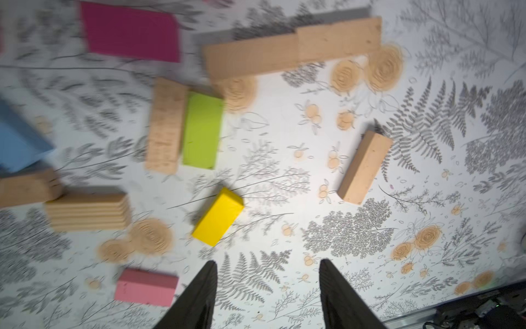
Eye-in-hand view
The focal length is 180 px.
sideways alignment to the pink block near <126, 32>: left 0.098 meters
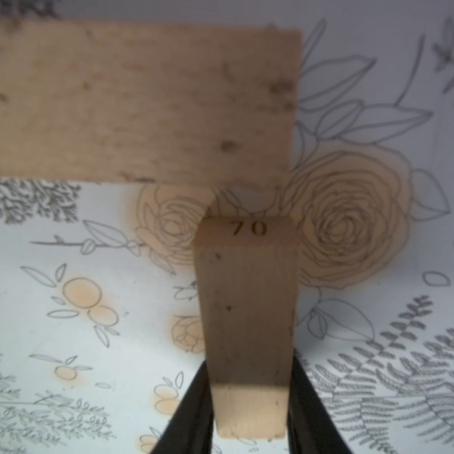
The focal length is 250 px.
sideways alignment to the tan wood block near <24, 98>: left 0.040 meters
